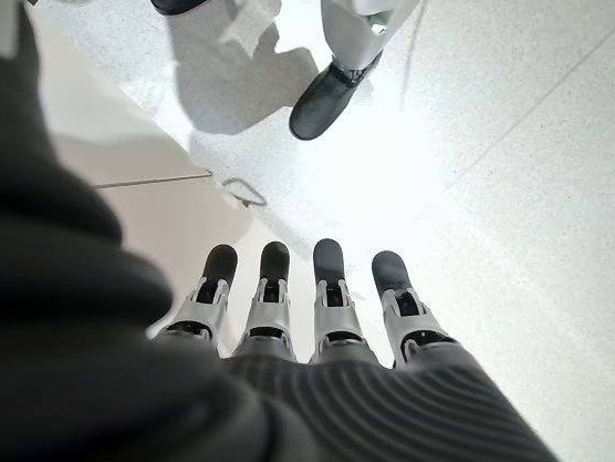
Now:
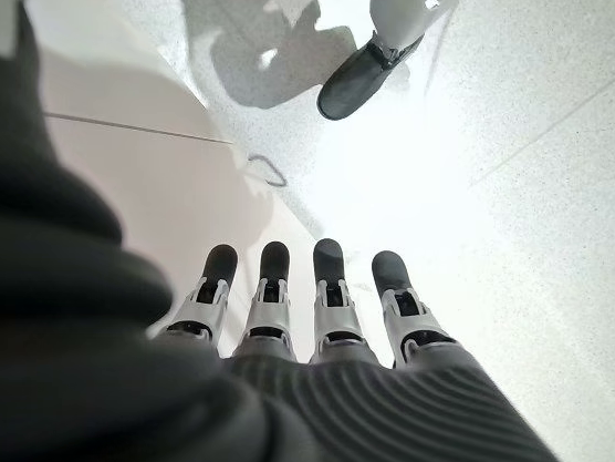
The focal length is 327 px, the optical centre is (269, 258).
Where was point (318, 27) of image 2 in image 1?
[277, 50]
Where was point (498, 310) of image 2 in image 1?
[490, 305]
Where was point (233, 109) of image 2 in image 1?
[207, 140]
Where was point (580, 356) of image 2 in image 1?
[575, 340]
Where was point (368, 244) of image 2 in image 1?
[356, 256]
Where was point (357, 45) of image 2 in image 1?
[319, 69]
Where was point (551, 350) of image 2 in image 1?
[546, 338]
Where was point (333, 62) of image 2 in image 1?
[299, 86]
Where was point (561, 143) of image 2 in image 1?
[527, 138]
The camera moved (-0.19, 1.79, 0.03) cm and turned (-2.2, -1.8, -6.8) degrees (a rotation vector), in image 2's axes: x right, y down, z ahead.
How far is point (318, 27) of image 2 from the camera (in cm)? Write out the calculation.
Same point in image 1: (277, 50)
Lens distortion: small
Corrected for the turn = (277, 50) rotated by (2.2, 1.8, 6.8) degrees = (314, 35)
Disparity in y = 35 - 27 = 8 px, too small to triangulate
Depth ≈ 49.5 cm
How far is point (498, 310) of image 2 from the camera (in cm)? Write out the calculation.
Same point in image 1: (490, 305)
Lens distortion: small
Corrected for the turn = (490, 305) rotated by (2.2, 1.8, 6.8) degrees = (497, 320)
Disparity in y = 320 - 310 = 10 px
Pixels from centre = 320 - 258 = 62 px
Depth = (focal length × move down - pixels from centre × move ahead) / disparity = (327 × 1.79 - 62 × 0.03) / 10 = (585.33 - 1.86) / 10 = 583.47 / 10 = 58.3 cm
